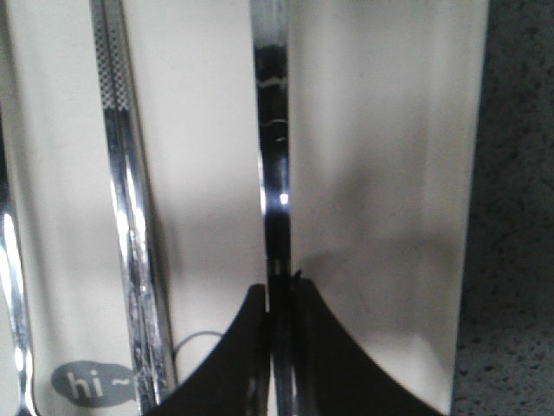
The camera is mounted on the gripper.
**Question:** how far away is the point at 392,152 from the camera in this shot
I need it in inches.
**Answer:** 4.8 in, roughly.

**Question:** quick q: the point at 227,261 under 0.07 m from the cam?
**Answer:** nope

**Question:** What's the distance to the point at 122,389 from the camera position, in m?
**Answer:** That's 0.146 m.

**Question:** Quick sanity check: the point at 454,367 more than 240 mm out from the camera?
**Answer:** nope

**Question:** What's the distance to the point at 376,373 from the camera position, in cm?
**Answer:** I'd estimate 7.2 cm.

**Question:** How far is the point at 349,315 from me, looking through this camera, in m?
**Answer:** Depth: 0.133 m.

